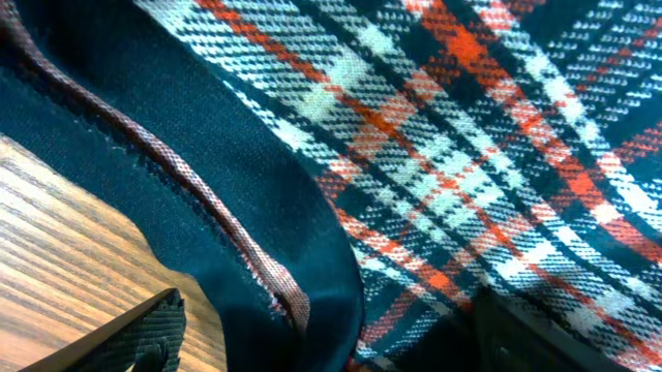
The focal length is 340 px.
From the viewpoint of this photo, the spot at 44,132 is 3 inches away.
As for the spot at 306,334 and the spot at 421,210, the farther away is the spot at 306,334.
Along the camera's viewing axis, the spot at 425,309 is 4 inches out.
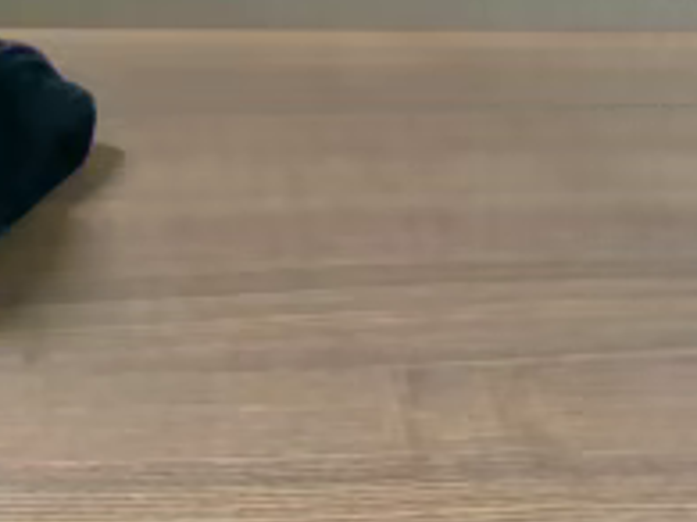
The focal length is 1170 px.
From the viewpoint of this photo, the spot at 159,198 is 18 inches away.
As for the spot at 344,166 and the spot at 116,470, the farther away is the spot at 344,166.
Along the camera's viewing axis, the spot at 244,105 is 21 inches out.
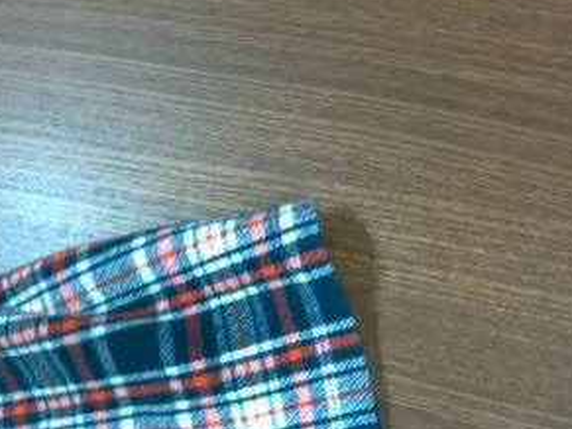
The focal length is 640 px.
From the viewpoint of this photo, the spot at 205,258 is 10 inches away.
As for the spot at 232,422 and the spot at 193,52, the farther away is the spot at 193,52.
Along the camera's viewing axis, the spot at 464,317 is 9 inches out.
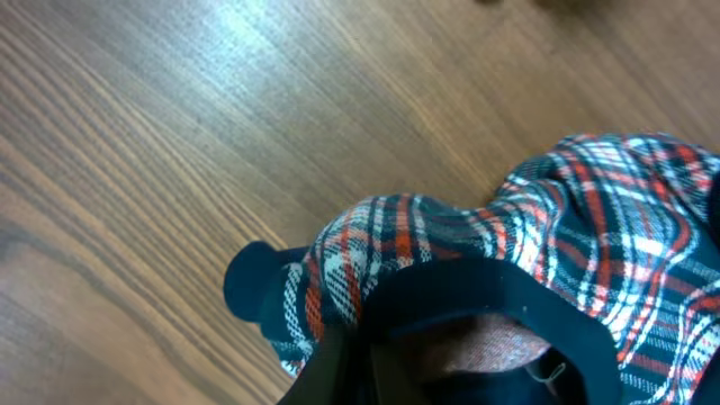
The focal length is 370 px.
From the viewpoint of this photo, the spot at 203,171 is 10 inches away.
As for the spot at 693,123 and the spot at 56,88, the farther away is the spot at 693,123.
Along the camera's viewing axis, the spot at 225,160 is 10 inches out.
